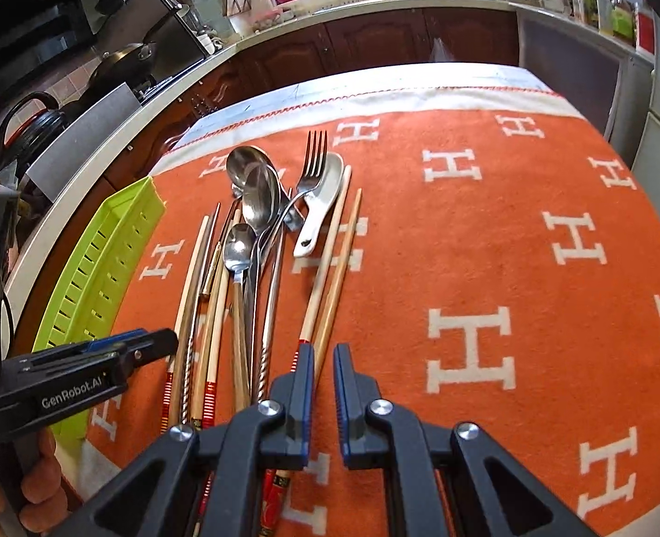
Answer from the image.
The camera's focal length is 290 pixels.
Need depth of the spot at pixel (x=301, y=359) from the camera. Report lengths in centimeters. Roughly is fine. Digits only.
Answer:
11
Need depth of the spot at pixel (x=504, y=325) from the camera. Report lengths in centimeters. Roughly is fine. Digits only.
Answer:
13
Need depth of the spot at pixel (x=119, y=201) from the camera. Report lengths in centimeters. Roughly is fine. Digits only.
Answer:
30
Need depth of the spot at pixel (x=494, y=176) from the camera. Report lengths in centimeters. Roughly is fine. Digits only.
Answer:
19
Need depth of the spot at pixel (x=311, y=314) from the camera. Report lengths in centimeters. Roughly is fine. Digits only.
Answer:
16
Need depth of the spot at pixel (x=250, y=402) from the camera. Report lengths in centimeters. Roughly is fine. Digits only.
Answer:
13
